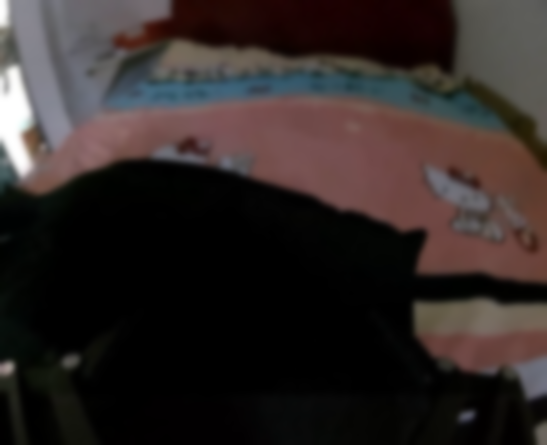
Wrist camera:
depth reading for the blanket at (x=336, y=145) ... 48.5 cm
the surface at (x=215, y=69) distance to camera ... 96.4 cm
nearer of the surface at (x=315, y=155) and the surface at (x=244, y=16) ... the surface at (x=315, y=155)
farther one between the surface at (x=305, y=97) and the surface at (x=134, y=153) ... the surface at (x=305, y=97)
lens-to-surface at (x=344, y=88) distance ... 74.7 cm
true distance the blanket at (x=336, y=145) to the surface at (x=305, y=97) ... 28.2 cm
